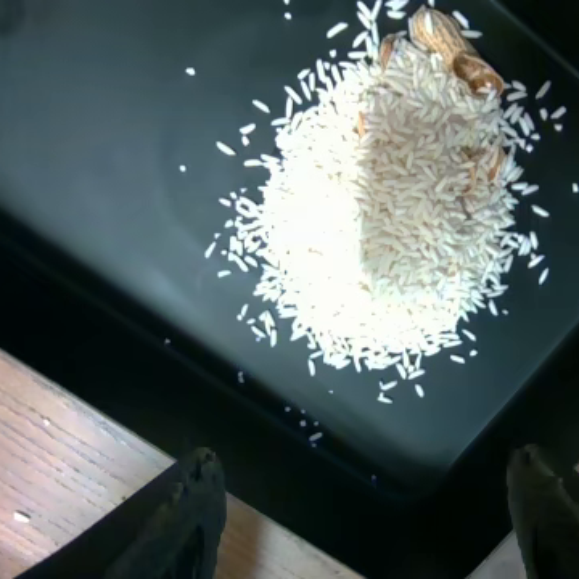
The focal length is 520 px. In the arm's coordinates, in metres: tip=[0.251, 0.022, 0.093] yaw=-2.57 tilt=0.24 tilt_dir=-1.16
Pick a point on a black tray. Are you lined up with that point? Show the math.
Black tray: at (39, 145)
Spot straight below the gripper: (349, 321)
Offset right in the image ≈ -0.108 m
Offset up in the image ≈ 0.062 m
Image right, in the arm's axes = (cos(yaw), sin(yaw)) = (cos(-2.57), sin(-2.57)) = (-0.841, -0.541)
Image up, in the arm's axes = (-sin(yaw), cos(yaw)) = (0.541, -0.841)
Move = offset right × image right + offset up × image up = -0.108 × (-0.841, -0.541) + 0.062 × (0.541, -0.841) = (0.124, 0.006) m
Goal = tip + move = (0.251, 0.022) + (0.124, 0.006) = (0.375, 0.028) m
Distance to move = √(0.124² + 0.006²) = 0.124 m
Lined up (within 0.02 m)? 0.124 ≥ 0.02, so no
